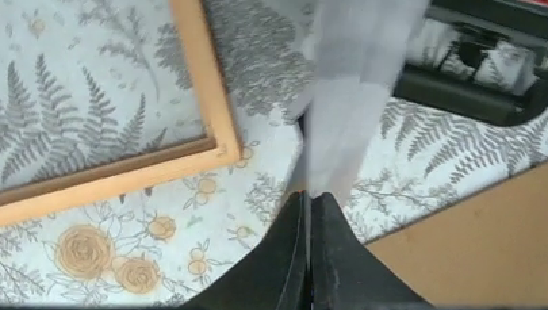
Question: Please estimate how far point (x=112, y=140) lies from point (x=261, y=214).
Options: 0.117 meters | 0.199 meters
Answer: 0.117 meters

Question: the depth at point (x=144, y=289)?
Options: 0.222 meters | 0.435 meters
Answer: 0.435 meters

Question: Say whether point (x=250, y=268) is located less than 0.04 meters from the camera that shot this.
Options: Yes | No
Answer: No

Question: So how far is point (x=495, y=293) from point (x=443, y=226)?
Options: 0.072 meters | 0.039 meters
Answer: 0.072 meters

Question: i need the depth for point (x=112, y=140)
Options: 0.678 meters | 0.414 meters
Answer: 0.414 meters

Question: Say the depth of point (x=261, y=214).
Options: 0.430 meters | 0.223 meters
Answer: 0.430 meters

